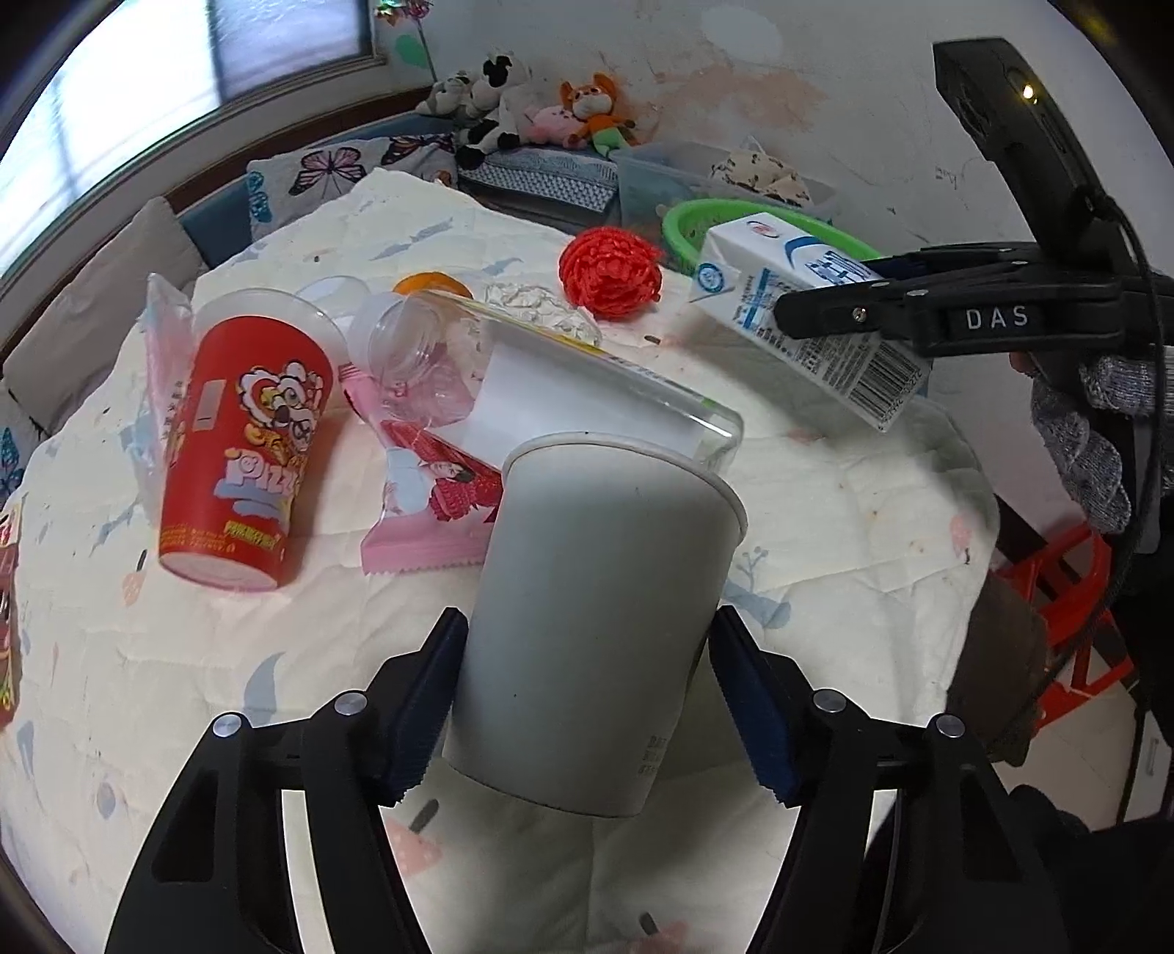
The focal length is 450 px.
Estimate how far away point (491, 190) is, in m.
1.070
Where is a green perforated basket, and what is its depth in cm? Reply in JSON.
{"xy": [687, 223], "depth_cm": 37.2}
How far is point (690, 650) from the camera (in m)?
0.096
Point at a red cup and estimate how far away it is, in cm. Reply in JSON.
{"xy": [271, 352], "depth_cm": 14.6}
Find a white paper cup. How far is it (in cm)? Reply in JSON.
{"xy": [613, 541], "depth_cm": 9.0}
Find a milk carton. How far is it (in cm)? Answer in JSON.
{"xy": [756, 260], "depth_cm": 15.2}
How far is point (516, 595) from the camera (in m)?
0.092
